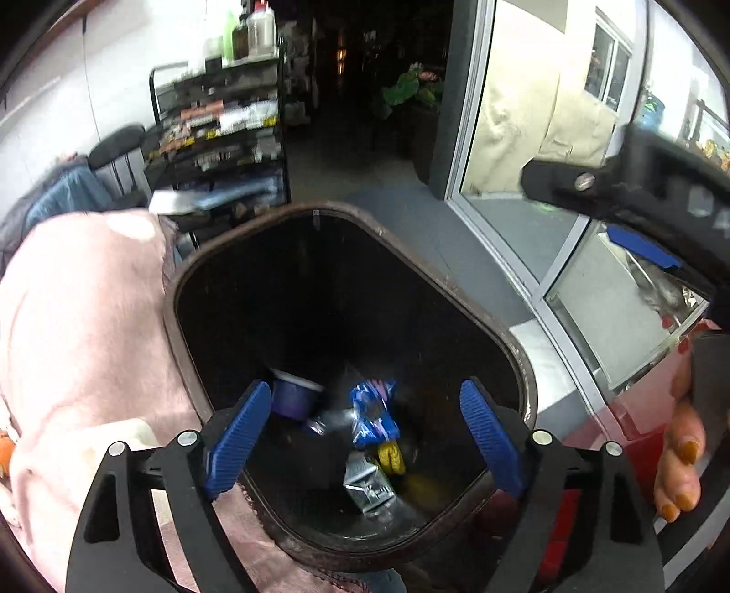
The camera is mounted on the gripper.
the depth at point 480,351? A rough figure will do. Answer: From the lens, point 480,351 is about 21 cm away.
the depth at point 361,345? A rough figure will do. Answer: From the lens, point 361,345 is about 41 cm away.
the depth at point 322,334? A rough figure will do. Answer: From the lens, point 322,334 is about 43 cm away.
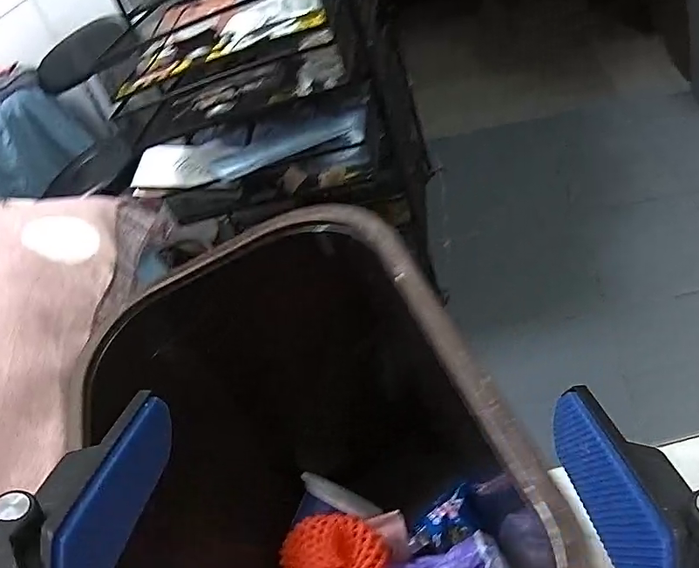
the depth at point 651,37? A rough figure will do. Answer: From the lens, point 651,37 is about 167 cm away.
the depth at point 110,343? A rough figure will do. Answer: From the lens, point 110,343 is about 31 cm away.
the depth at point 661,364? A rough figure will do. Answer: From the lens, point 661,364 is about 84 cm away.
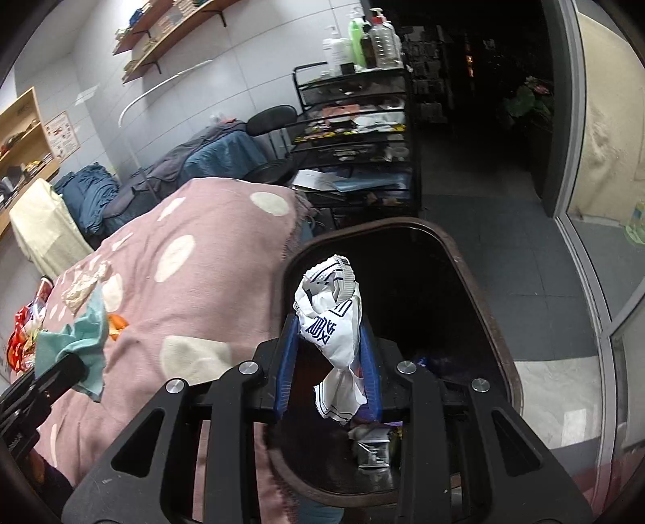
the depth at point 339,95? A rough figure will do. Answer: From the lens, point 339,95 is about 63 cm away.
the depth at point 416,271? A rough figure will do. Answer: From the lens, point 416,271 is about 33 cm away.
the depth at point 179,164? A rough figure will do. Answer: From the lens, point 179,164 is about 87 cm away.
